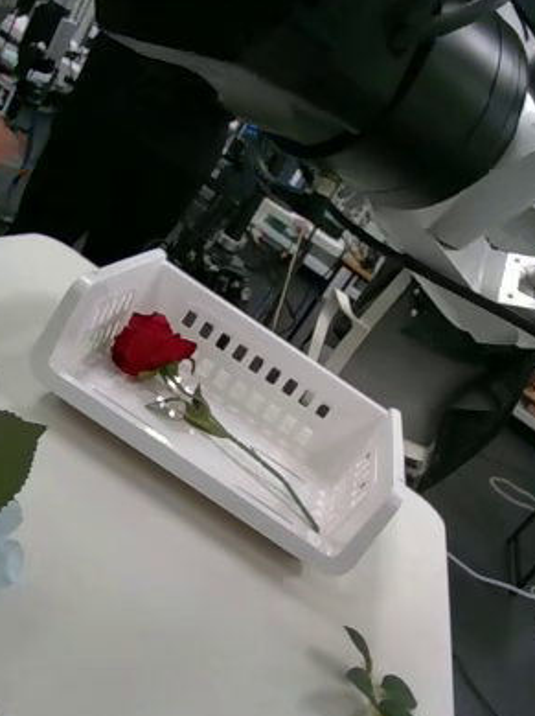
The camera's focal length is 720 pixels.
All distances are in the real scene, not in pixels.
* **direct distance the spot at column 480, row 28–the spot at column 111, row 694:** 41.2 cm.
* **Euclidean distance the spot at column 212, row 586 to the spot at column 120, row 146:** 129.5 cm.
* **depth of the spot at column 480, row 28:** 27.4 cm.
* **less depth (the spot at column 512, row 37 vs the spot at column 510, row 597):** The spot at column 512, row 37.
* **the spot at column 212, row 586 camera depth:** 59.7 cm.
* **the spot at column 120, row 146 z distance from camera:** 166.2 cm.
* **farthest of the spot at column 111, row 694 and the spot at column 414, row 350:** The spot at column 414, row 350.
